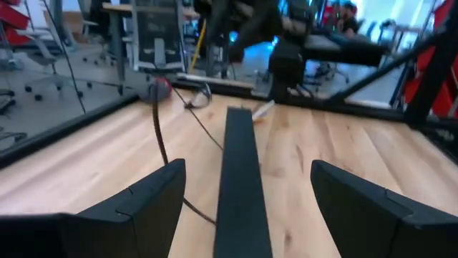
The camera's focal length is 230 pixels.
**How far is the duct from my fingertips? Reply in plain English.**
It measures 16.9 centimeters.

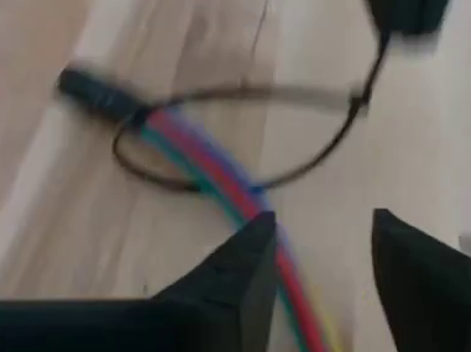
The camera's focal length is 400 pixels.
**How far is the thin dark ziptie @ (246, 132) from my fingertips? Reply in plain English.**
It measures 7.5 centimeters.

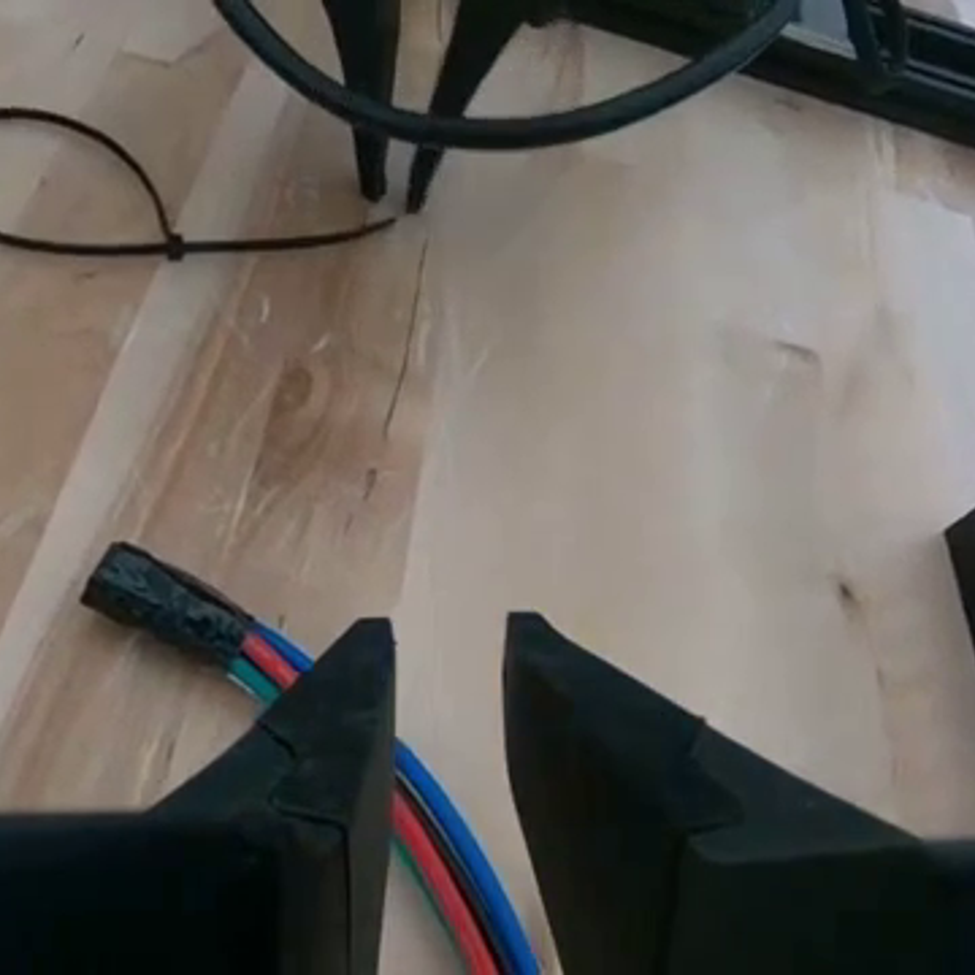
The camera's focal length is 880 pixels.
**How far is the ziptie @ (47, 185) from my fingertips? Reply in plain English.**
It measures 22.4 centimeters.

